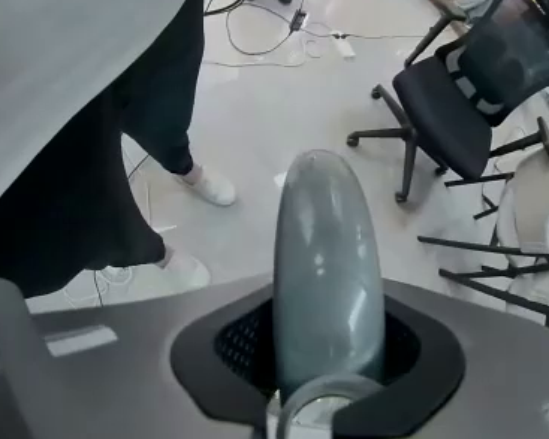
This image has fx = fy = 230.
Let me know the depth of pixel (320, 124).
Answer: Roughly 102.1 cm.
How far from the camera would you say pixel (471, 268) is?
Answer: It's 109.2 cm away.
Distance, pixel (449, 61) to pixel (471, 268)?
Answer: I get 122.0 cm.
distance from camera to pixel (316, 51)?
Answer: Looks like 105.9 cm.
